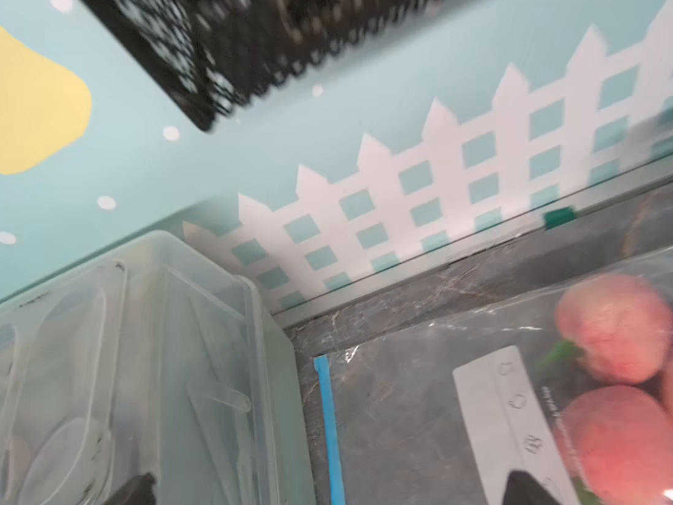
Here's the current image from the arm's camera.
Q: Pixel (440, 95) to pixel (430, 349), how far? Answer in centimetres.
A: 21.2 centimetres
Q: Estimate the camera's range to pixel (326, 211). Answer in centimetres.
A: 40.1 centimetres
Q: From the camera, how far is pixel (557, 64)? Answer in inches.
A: 13.3 inches
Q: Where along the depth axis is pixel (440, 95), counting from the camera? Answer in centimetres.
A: 33.8 centimetres
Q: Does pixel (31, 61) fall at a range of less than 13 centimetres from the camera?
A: no
